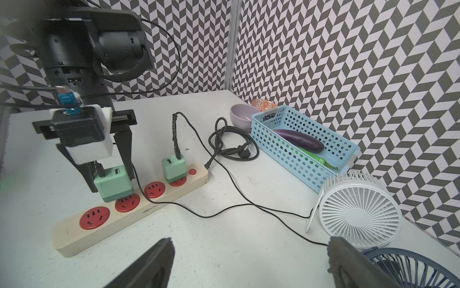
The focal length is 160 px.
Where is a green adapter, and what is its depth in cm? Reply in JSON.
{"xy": [113, 185], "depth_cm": 25.4}
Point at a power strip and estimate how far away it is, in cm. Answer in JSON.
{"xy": [74, 239], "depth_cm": 23.5}
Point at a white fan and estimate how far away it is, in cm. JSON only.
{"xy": [358, 214], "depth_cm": 29.5}
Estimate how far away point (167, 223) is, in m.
0.300
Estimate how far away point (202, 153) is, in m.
0.456
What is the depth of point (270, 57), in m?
0.645
